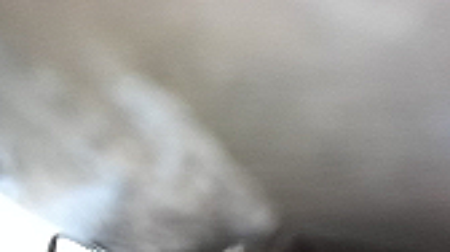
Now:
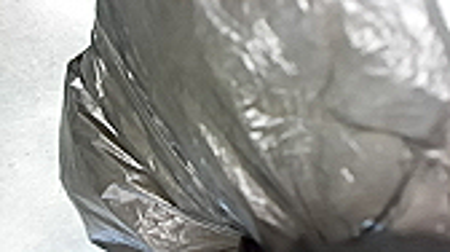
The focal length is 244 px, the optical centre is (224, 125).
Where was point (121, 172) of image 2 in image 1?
out of view
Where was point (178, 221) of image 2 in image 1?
out of view
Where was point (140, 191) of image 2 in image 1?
out of view
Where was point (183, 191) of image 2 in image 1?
out of view
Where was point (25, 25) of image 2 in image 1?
out of view
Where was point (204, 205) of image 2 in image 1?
out of view
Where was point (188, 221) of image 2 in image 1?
out of view
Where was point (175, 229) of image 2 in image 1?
out of view
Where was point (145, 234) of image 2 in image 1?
out of view
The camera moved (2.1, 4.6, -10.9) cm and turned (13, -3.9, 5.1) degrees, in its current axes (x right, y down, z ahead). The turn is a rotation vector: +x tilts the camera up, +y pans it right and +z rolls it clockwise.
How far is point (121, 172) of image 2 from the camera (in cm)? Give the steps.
In image 1: out of view, so can't triangulate
Depth by eye ~ 16.2 cm
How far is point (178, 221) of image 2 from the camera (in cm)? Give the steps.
In image 1: out of view, so can't triangulate
Depth by eye ~ 15.1 cm
